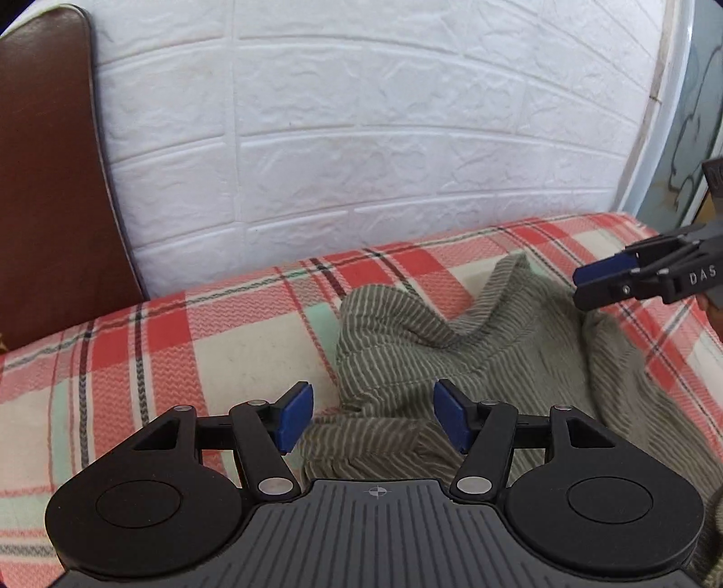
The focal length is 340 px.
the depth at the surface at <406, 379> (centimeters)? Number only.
17.3
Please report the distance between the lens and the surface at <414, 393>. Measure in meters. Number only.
0.170
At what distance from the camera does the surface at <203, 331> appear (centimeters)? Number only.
21.4
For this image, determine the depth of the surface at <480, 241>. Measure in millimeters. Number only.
321
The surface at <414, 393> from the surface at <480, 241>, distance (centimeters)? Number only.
20.6
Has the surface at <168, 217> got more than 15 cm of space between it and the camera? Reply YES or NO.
YES
